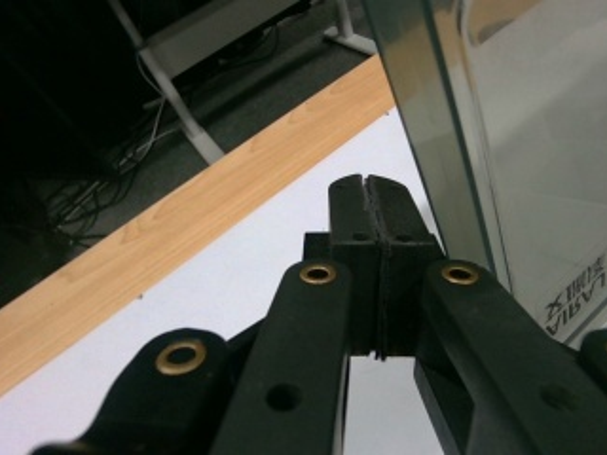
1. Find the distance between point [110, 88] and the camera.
approximately 165.4cm
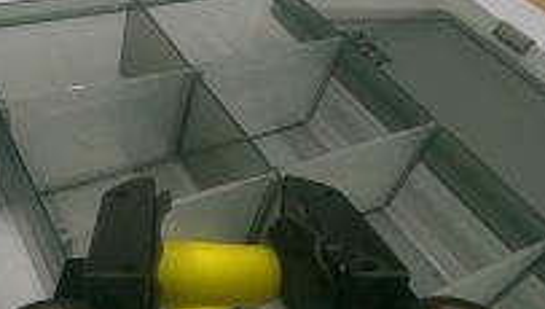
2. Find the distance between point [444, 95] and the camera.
approximately 28.5cm
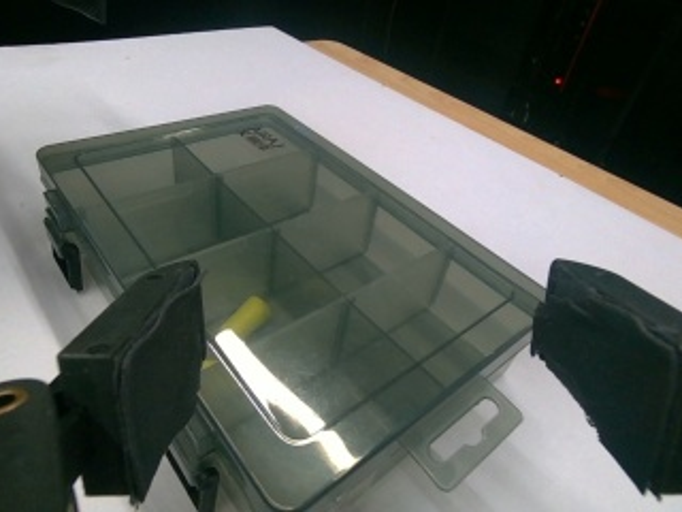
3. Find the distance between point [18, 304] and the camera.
approximately 19.8cm
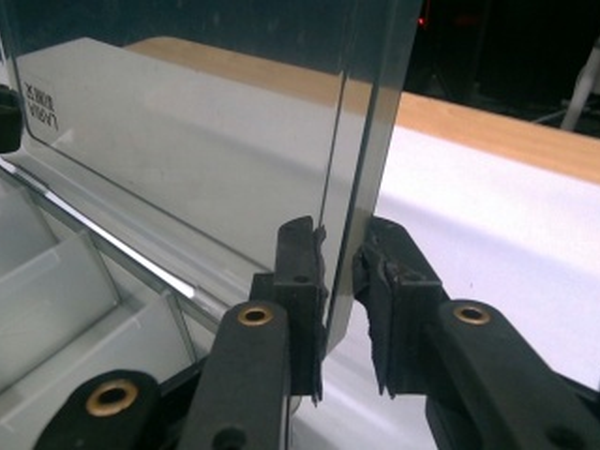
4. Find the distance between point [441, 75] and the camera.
approximately 178.3cm
